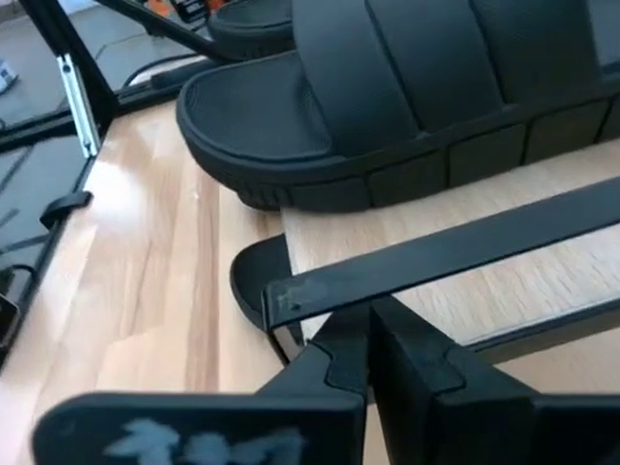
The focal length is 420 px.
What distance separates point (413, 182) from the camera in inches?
5.65

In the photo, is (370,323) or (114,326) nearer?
(370,323)

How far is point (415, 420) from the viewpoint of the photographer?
0.065 metres

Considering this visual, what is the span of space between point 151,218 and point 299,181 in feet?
1.089

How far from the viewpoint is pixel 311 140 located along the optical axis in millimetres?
148

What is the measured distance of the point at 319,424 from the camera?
1.36 inches

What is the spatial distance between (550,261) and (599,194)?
0.032 meters

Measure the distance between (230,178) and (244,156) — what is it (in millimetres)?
16

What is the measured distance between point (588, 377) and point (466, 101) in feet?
0.608

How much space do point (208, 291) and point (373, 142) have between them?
0.247 metres

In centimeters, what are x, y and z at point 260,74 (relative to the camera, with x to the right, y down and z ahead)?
(-2.3, -7.3, 19.5)

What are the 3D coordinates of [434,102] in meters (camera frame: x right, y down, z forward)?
(0.038, -0.039, 0.125)

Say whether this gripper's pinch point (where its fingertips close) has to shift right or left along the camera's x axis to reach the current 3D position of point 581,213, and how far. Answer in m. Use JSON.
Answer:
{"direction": "right", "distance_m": 0.040}

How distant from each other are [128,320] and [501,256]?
32.8 centimetres

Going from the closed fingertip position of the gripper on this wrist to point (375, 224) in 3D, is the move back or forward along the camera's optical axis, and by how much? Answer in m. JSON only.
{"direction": "forward", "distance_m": 0.040}

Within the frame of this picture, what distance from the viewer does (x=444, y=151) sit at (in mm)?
136

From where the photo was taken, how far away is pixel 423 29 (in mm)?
120

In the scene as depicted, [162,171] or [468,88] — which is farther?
[162,171]

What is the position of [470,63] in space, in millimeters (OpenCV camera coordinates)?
(47, -49, 119)

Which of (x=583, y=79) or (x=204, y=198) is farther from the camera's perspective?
(x=204, y=198)

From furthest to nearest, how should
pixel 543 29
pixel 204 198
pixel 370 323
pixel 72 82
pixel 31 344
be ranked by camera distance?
pixel 72 82, pixel 204 198, pixel 31 344, pixel 543 29, pixel 370 323

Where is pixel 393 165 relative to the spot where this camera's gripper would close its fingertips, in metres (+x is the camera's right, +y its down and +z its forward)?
(0.013, -0.041, 0.029)

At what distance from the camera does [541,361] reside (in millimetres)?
233

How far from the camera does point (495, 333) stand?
103 millimetres

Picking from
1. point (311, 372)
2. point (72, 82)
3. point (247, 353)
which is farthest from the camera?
point (72, 82)

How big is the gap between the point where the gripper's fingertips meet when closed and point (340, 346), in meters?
0.039

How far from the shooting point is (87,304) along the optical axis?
1.214ft
